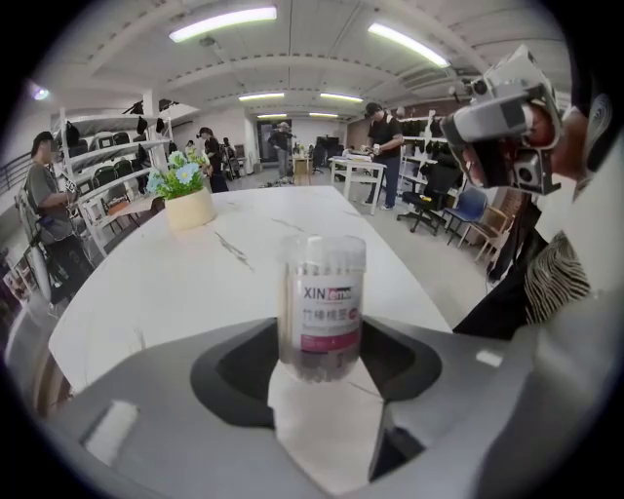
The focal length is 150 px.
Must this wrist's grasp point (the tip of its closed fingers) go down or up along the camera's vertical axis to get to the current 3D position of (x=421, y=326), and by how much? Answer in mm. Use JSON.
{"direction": "down", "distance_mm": 32}

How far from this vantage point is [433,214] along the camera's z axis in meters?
2.23

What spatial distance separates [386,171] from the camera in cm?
203.1

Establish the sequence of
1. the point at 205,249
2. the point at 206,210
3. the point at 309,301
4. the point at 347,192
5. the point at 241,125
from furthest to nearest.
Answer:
the point at 241,125
the point at 347,192
the point at 206,210
the point at 205,249
the point at 309,301

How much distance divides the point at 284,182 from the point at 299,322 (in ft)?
13.56

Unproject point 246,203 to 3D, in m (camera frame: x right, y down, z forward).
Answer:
(-0.204, -0.136, 0.417)

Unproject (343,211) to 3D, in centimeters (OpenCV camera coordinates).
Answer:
(8.1, -9.5, 36.9)

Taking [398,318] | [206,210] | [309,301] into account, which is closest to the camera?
[309,301]

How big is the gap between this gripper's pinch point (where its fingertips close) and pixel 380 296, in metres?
0.09

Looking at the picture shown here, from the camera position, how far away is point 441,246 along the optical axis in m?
1.60

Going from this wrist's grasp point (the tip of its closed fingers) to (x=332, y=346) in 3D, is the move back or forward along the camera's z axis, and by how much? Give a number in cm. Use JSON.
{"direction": "back", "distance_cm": 4.2}

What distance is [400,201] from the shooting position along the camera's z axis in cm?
299.0

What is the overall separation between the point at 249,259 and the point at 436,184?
2.61 m

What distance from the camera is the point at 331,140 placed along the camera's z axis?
5504 millimetres

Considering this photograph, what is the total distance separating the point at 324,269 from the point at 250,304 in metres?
0.12

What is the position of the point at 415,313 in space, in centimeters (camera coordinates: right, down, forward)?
(11.8, 7.6, 13.8)

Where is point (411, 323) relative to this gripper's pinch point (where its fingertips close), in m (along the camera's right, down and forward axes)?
(0.099, 0.029, 0.019)

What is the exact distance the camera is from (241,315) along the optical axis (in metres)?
0.14

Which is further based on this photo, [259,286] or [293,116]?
[293,116]

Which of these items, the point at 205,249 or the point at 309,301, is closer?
the point at 309,301

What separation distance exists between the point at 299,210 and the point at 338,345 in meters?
0.34

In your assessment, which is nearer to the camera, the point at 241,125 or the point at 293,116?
the point at 241,125

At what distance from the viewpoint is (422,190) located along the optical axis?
95.76 inches

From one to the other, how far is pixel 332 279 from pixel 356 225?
0.843ft

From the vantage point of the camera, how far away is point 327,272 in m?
0.07

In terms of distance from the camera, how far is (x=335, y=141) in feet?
18.18

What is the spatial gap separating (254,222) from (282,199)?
0.17m
